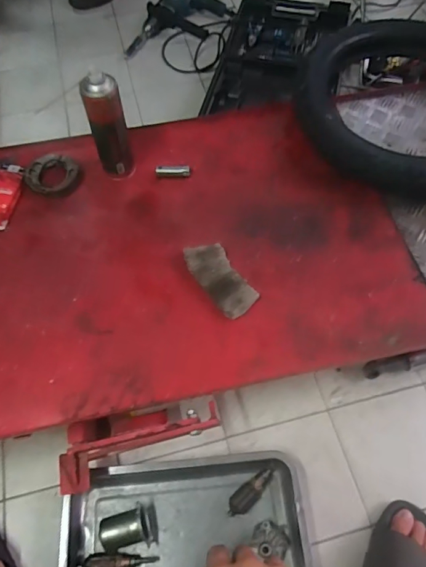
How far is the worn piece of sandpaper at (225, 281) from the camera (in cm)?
79.5
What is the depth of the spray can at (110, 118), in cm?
82.3
